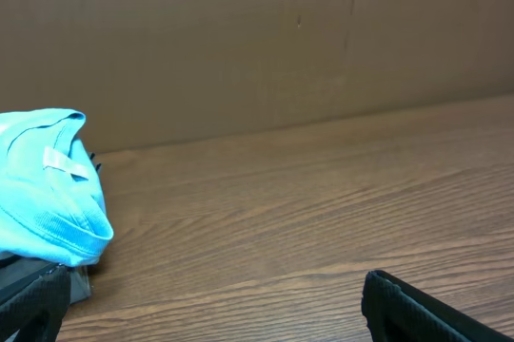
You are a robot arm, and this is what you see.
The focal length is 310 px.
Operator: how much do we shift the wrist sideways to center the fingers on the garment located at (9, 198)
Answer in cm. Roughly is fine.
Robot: left: 18
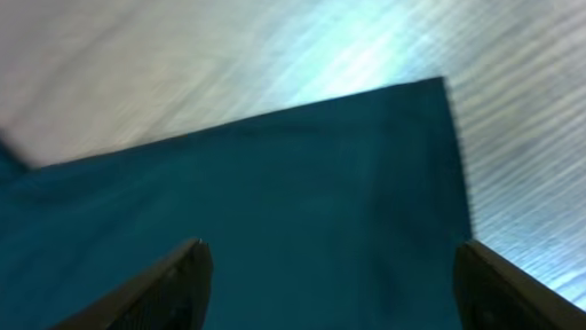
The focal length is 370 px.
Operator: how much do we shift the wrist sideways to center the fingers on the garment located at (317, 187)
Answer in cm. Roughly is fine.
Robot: left: 1
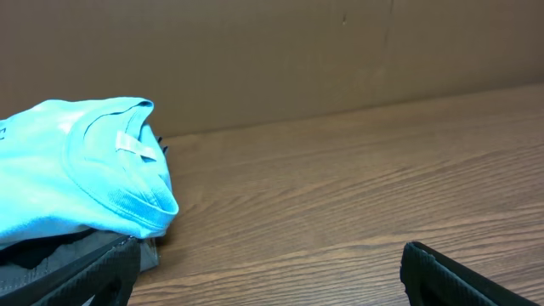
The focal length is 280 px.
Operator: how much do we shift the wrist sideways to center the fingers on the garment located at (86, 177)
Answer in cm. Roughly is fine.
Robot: left: 18
